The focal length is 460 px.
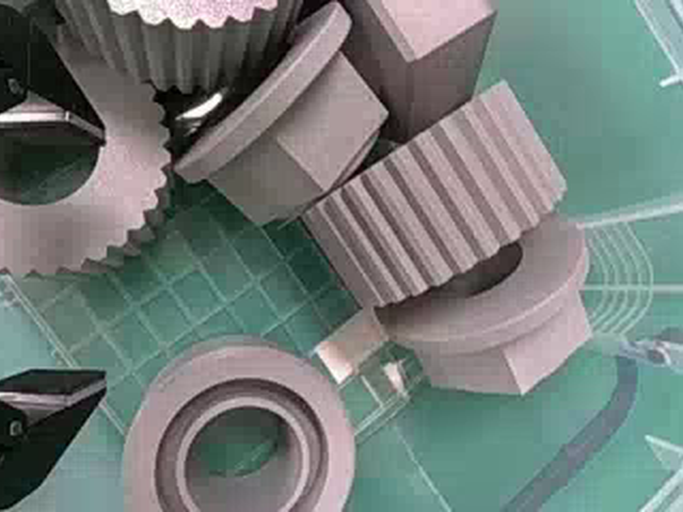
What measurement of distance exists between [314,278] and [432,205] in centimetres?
10.6

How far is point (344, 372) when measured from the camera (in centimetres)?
26.3

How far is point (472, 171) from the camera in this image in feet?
0.573

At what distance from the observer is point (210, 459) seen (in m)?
0.236

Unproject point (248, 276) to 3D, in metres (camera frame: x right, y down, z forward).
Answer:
(-0.052, 0.011, 0.255)

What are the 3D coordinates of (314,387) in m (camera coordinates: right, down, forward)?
(-0.012, 0.057, 0.200)

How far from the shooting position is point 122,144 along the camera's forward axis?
0.193 metres

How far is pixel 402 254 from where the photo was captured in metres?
0.180

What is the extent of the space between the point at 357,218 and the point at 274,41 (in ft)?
0.277

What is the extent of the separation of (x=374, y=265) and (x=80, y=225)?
12.6 centimetres

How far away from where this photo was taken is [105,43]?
0.178 metres

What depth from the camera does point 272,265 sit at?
259mm

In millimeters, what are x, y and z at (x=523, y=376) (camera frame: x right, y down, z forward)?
(74, 49, 193)

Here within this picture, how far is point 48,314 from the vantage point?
8.89 inches

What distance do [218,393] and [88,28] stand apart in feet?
0.530

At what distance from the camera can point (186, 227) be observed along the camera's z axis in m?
0.247

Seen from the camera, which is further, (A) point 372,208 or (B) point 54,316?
(B) point 54,316

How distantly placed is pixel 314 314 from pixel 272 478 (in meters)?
0.088

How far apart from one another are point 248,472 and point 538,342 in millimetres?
158

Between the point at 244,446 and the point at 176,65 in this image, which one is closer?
the point at 176,65

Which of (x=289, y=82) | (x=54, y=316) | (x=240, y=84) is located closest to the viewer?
(x=289, y=82)

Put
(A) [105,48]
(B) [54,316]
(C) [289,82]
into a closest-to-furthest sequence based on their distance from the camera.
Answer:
(C) [289,82]
(A) [105,48]
(B) [54,316]

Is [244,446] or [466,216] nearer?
[466,216]
